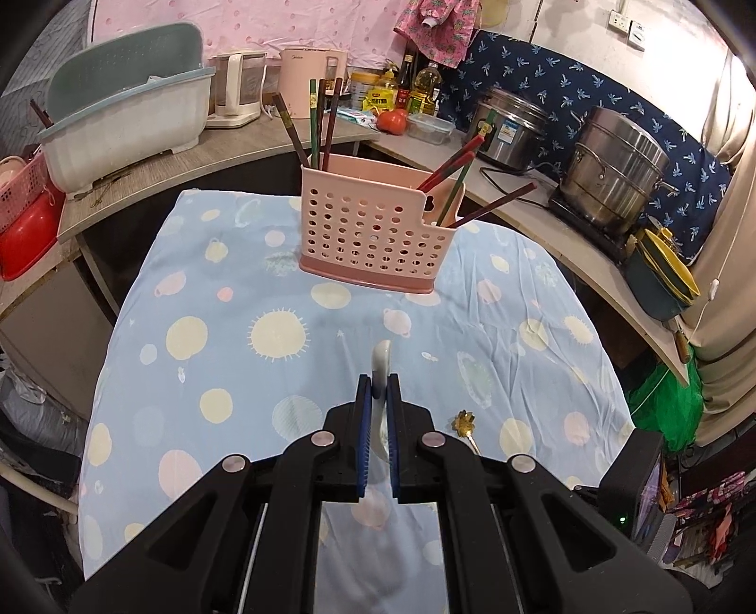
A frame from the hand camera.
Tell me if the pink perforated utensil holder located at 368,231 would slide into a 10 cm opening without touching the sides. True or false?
False
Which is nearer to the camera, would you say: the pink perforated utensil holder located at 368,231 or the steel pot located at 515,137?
The pink perforated utensil holder
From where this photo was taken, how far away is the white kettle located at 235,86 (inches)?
19.3 in
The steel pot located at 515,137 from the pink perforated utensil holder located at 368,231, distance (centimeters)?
73.8 cm
